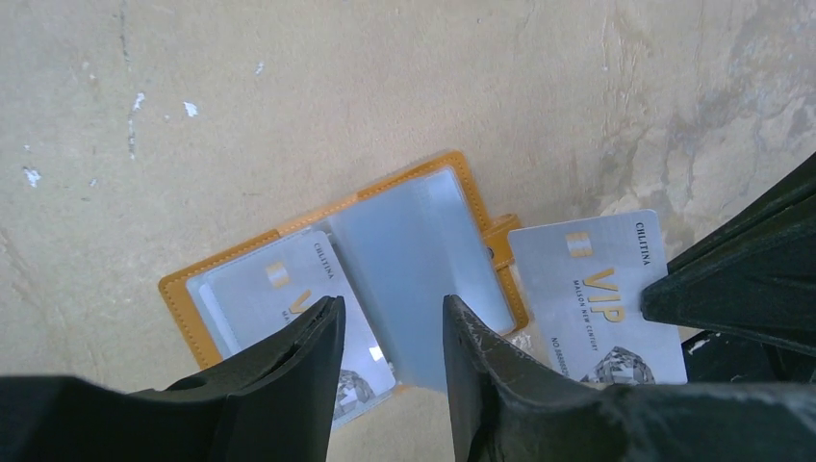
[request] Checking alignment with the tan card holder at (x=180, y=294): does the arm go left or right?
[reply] Left.
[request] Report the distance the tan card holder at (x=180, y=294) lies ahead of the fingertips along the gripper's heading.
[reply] 0.026 meters.
